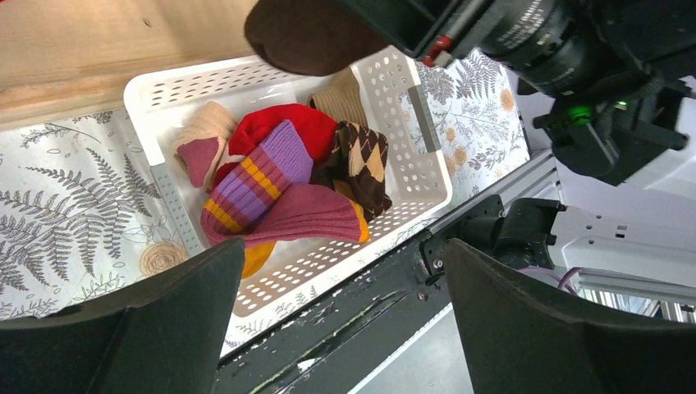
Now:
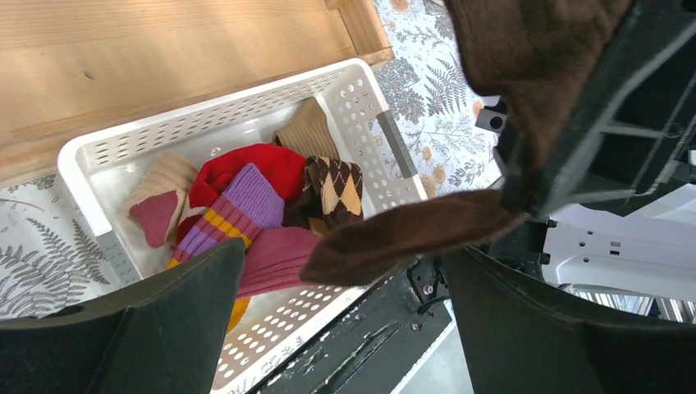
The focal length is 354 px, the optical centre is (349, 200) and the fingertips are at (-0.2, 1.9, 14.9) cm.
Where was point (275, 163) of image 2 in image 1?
[309, 123]
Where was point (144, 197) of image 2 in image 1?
[190, 139]
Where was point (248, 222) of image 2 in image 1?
[279, 175]
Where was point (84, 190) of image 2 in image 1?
[144, 123]
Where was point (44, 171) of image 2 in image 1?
[105, 106]
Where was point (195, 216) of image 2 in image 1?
[233, 163]
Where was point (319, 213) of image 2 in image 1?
[345, 175]
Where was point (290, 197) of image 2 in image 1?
[319, 157]
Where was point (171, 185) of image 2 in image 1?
[214, 132]
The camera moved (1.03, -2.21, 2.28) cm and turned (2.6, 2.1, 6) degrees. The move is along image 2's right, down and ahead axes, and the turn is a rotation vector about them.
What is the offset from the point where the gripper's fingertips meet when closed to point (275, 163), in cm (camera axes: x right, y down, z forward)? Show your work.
Match in image 1: (309, 123)
Lens distortion: small
Corrected for the turn = (309, 123) rotated by (-2.6, -2.1, -6) degrees = (289, 145)
Disparity in y = 145 - 163 = -18 px
Pixels from centre = 145 - 200 = -55 px
Depth = (focal length · move down - pixels from centre · move ahead) / disparity = (354 · (-2.21) - (-55) · 2.28) / (-18) = (-782.34 - (-125.4)) / (-18) = -656.94 / (-18) = 36.5 cm
Right of the camera = (x - centre x) · depth / focal length = (275 - 349) · 36.5 / 354 = -7.6 cm
Down from the camera = (y - centre y) · depth / focal length = (163 - 200) · 36.5 / 354 = -3.8 cm
Offset = (right, down, depth) - fingertips = (-7.6, -3.8, 36.5) - (-0.2, 1.9, 14.9) = (-7.4, -5.7, 21.6) cm
Between the fingers? no
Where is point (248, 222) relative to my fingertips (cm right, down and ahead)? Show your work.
Match in image 1: (279, 175)
Lens distortion: small
Corrected for the turn = (279, 175) rotated by (-2.6, -2.1, -6) degrees = (264, 199)
Disparity in y = 199 - 222 = -23 px
Pixels from centre = 199 - 200 = -1 px
Depth = (focal length · move down - pixels from centre · move ahead) / disparity = (354 · (-2.21) - (-1) · 2.28) / (-23) = (-782.34 - (-2.28)) / (-23) = -780.06 / (-23) = 33.9 cm
Right of the camera = (x - centre x) · depth / focal length = (248 - 349) · 33.9 / 354 = -9.7 cm
Down from the camera = (y - centre y) · depth / focal length = (222 - 200) · 33.9 / 354 = 2.1 cm
Offset = (right, down, depth) - fingertips = (-9.7, 2.1, 33.9) - (-0.2, 1.9, 14.9) = (-9.5, 0.2, 19.0) cm
Between the fingers? no
